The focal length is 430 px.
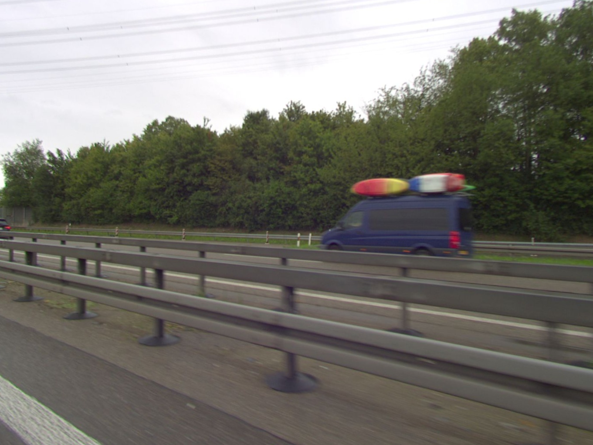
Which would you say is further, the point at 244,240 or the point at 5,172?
the point at 5,172

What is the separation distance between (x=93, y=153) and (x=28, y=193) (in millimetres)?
13953

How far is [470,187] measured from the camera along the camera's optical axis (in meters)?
14.7

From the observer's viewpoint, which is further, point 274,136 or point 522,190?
point 274,136

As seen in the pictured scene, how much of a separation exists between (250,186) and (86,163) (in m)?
34.3

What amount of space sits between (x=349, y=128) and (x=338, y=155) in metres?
10.3

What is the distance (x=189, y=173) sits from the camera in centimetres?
4948

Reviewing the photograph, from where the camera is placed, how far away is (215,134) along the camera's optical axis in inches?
2290

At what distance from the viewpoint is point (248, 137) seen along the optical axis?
2053 inches

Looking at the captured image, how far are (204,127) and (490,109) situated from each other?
34.3 meters

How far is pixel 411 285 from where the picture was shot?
11.0m

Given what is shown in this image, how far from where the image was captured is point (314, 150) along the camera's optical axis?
145 ft

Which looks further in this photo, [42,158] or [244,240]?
[42,158]

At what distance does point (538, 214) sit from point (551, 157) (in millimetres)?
21245

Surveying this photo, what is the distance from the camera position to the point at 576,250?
62.0 feet

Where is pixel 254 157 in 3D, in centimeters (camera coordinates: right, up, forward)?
(-487, 728, 4964)

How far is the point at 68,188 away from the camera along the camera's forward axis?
6170 cm

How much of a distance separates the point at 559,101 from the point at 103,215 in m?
51.4

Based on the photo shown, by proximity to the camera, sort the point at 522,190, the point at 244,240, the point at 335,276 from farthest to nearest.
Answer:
the point at 244,240 → the point at 522,190 → the point at 335,276

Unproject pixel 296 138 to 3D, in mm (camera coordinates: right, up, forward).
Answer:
(-6, 8664, 45942)

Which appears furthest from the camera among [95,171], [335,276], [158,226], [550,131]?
[95,171]

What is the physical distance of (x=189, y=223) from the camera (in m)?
49.0

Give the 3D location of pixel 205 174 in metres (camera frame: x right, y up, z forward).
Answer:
(-10.52, 5.34, 49.25)
